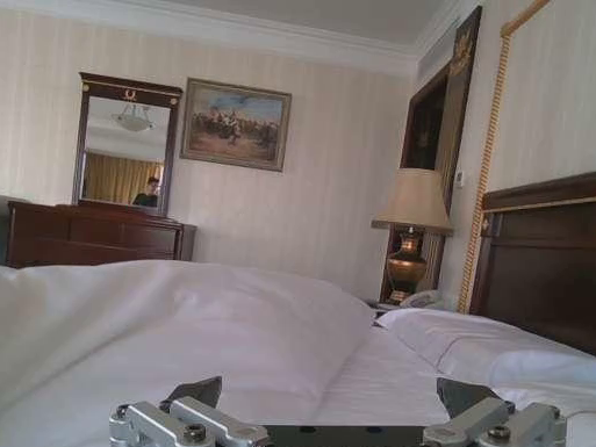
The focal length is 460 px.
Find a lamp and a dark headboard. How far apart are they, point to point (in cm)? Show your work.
Lamp: pixel (415, 206), depth ≈ 227.6 cm
Dark headboard: pixel (571, 273), depth ≈ 136.7 cm
Offset across the image ≈ 44.0 cm
Depth offset = 227.6 - 136.7 = 90.9 cm
Distance = √(offset across the image² + depth offset²) = √(44.0² + 90.9²) = 101.0 cm
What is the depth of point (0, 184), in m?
3.393
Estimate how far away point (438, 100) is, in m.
3.025
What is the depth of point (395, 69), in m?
3.564
